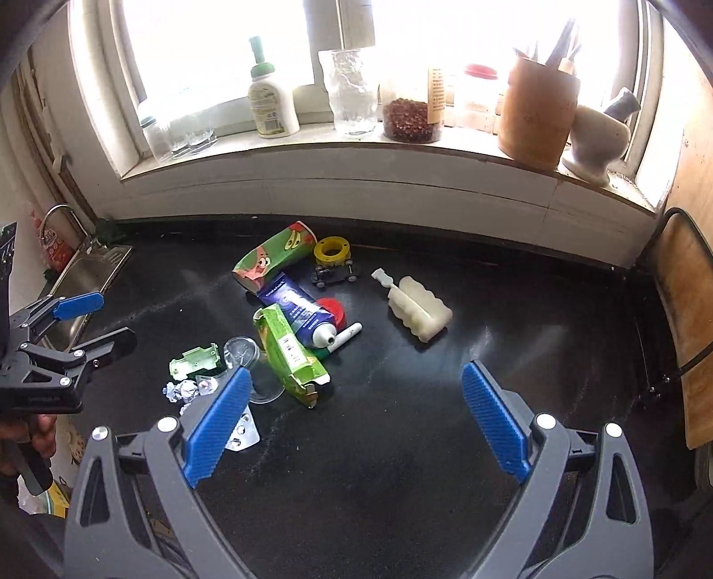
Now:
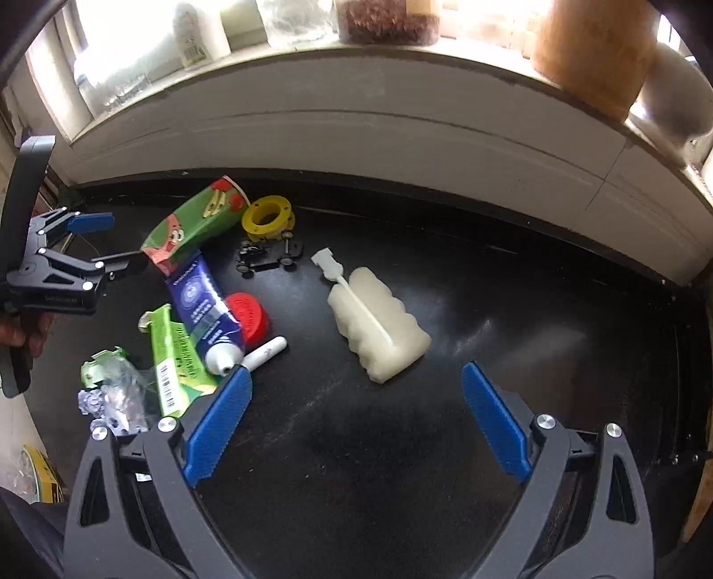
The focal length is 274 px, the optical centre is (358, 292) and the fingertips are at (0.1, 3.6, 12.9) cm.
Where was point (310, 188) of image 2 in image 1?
[357, 231]
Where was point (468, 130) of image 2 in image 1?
[460, 191]
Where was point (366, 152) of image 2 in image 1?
[399, 207]
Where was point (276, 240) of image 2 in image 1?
[340, 265]
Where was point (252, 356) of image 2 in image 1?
[341, 335]
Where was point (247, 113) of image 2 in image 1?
[317, 178]
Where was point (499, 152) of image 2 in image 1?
[479, 202]
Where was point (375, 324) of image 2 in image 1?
[419, 307]
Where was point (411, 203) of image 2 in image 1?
[427, 239]
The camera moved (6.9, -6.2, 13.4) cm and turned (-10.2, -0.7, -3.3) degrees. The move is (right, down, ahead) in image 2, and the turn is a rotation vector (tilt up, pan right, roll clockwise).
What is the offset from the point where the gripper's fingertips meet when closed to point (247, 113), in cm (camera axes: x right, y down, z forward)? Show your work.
In image 1: (317, 178)
Lens distortion: too large to triangulate
Depth ≈ 21.0 cm
Right of the camera ≈ -10.9 cm
Down from the camera ≈ -17.5 cm
From the fingertips = (right, down, depth) − fingertips = (-10.9, -17.5, 21.0) − (0.1, 3.6, 12.9) = (-11.0, -21.1, 8.1) cm
Between the fingers? no
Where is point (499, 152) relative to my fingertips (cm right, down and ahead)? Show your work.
In image 1: (479, 202)
Lens distortion: too large to triangulate
Depth ≈ 18.2 cm
Right of the camera ≈ 11.6 cm
Down from the camera ≈ -11.5 cm
From the fingertips = (right, down, depth) − fingertips = (11.6, -11.5, 18.2) − (0.1, 3.6, 12.9) = (11.5, -15.1, 5.3) cm
Between the fingers? no
